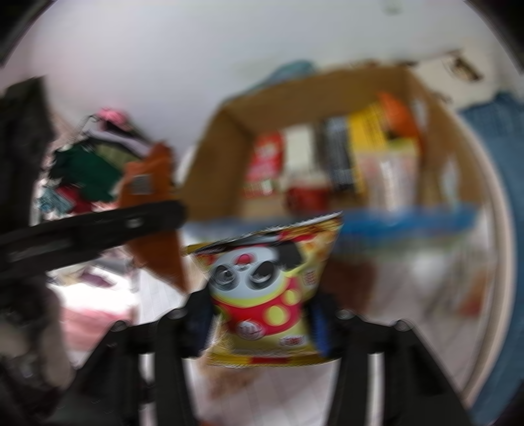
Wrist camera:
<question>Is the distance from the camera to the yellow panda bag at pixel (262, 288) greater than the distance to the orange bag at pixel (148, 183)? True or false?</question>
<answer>false</answer>
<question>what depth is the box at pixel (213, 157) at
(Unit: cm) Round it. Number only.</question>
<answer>32</answer>
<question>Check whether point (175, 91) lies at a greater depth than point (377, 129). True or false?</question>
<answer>true</answer>
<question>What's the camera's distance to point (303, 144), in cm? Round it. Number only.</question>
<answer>29</answer>
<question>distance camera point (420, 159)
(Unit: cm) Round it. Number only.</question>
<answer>21</answer>
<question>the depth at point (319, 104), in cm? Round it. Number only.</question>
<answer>29</answer>
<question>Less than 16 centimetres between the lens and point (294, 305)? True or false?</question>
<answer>true</answer>
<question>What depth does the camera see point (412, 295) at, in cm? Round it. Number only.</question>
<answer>17</answer>
